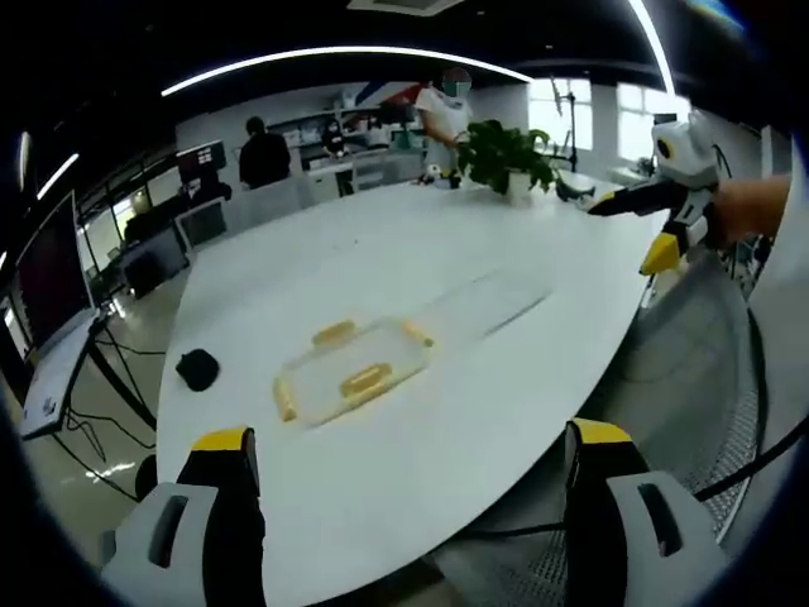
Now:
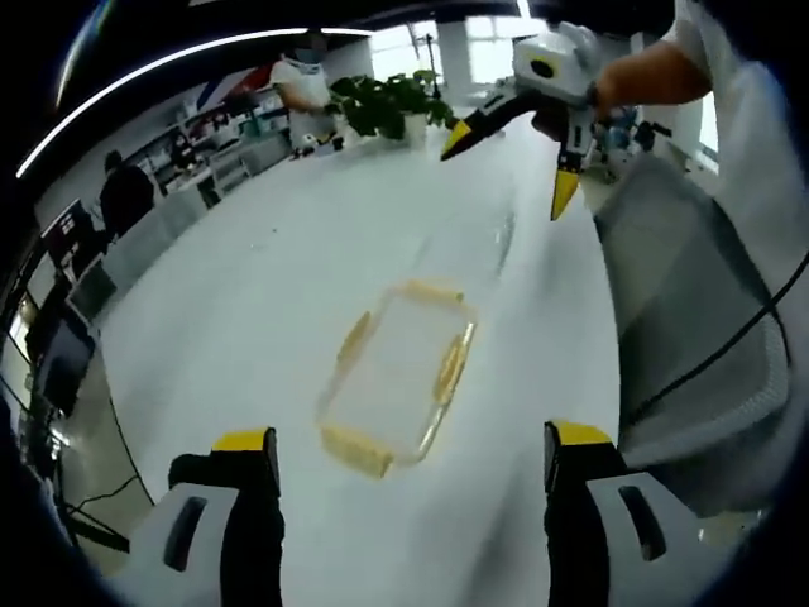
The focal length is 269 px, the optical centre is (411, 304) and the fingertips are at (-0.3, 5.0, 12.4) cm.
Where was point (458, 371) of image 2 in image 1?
[376, 389]
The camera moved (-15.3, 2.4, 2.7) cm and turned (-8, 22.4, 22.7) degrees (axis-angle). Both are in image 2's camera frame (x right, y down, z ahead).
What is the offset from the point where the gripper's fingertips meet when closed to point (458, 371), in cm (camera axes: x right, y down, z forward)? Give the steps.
Same point in image 1: (376, 389)
Lens distortion: small
With the camera's turn undone = (376, 389) rotated by (8, -22.4, -22.7) degrees = (297, 386)
Parallax in x = 297 - 458 = -161 px
Pixels from centre = 297 - 411 = -114 px
Depth = (focal length × move right - pixels from centre × move ahead) / parallax = (269 × (-15.3) - (-114) × 2.7) / (-161) = (-4115.7 - (-307.8)) / (-161) = -3807.9 / (-161) = 23.7 cm
Right of the camera ≈ 4.3 cm
Down from the camera ≈ 6.1 cm
From the fingertips = (right, down, depth) - fingertips = (4.3, 6.1, 23.7) - (-0.3, 5.0, 12.4) = (4.6, 1.1, 11.3) cm
Between the fingers? no
